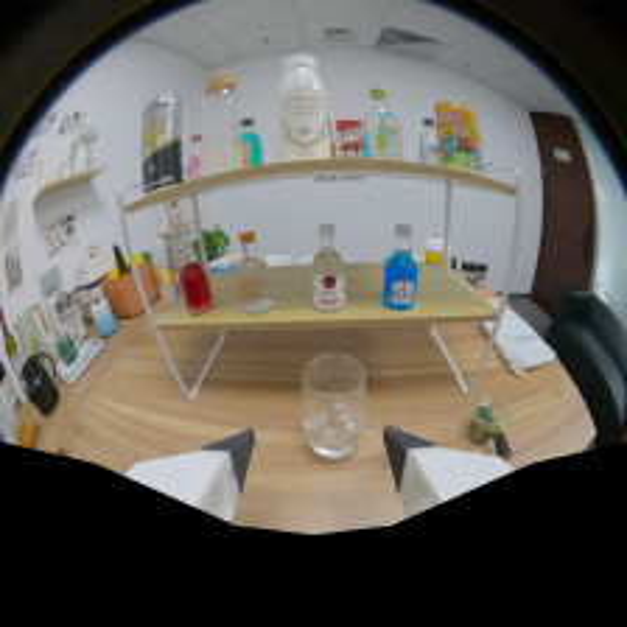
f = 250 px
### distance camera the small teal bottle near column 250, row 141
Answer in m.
Looks like 0.278m.

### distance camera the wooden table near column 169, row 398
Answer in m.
Looks like 0.370m.

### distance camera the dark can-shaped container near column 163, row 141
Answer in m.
Looks like 0.183m.

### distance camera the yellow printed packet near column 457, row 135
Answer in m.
Looks like 0.170m.

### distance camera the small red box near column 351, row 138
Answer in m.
Looks like 1.575m.

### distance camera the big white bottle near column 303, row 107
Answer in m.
Looks like 0.171m.

